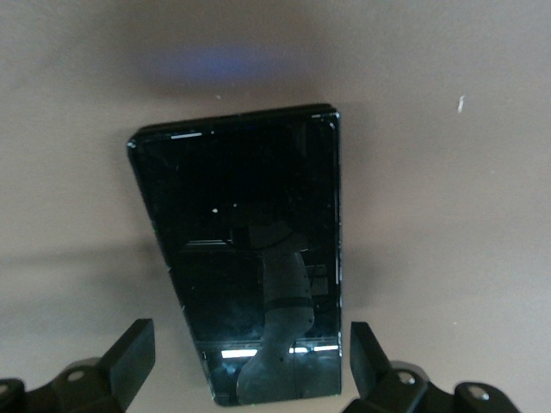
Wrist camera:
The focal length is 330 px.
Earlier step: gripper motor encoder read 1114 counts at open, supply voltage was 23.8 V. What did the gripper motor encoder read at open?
The gripper motor encoder read 1114 counts at open.
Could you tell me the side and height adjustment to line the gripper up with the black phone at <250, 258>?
Go 0 mm to the left and 43 mm up.
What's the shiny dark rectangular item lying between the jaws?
A black phone
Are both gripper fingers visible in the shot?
Yes, both are visible
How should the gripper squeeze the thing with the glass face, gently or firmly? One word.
Gently
